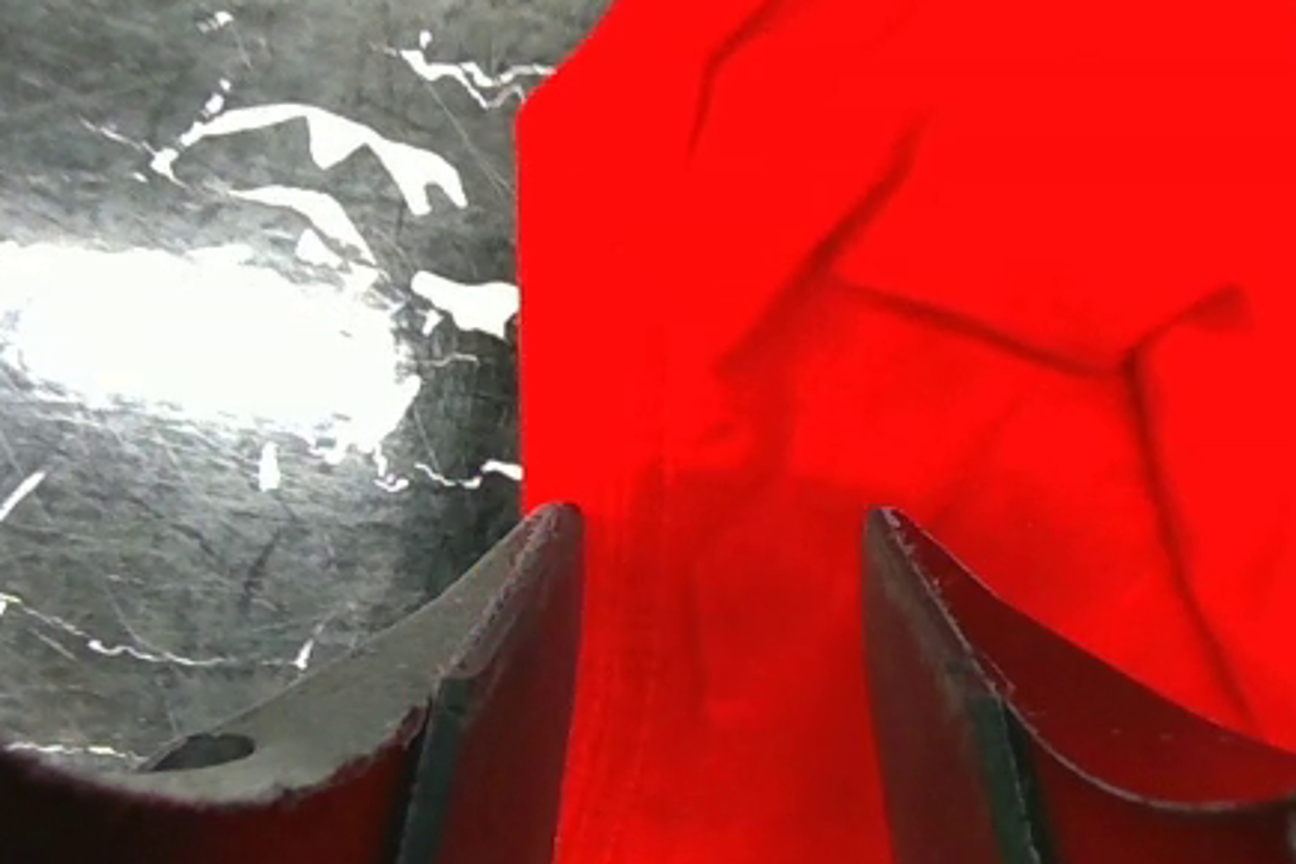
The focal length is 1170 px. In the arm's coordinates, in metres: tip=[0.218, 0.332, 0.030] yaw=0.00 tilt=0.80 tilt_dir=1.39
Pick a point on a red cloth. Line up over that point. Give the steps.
Red cloth: at (966, 195)
Spot straight below the gripper: (703, 520)
Gap right in the image ≈ 0.037 m
Gap up in the image ≈ 0.044 m
Image right, in the arm's axes = (cos(yaw), sin(yaw)) = (cos(0.00), sin(0.00)) = (1.000, 0.000)
Image up, in the arm's axes = (-sin(yaw), cos(yaw)) = (0.000, 1.000)
Move = gap right × image right + gap up × image up = 0.037 × (1.000, 0.000) + 0.044 × (0.000, 1.000) = (0.037, 0.044) m
Goal = tip + move = (0.218, 0.332) + (0.037, 0.044) = (0.255, 0.376) m
Length of the move = √(0.037² + 0.044²) = 0.057 m
Lined up to begin with (within 0.02 m)? 0.057 ≥ 0.02, so no
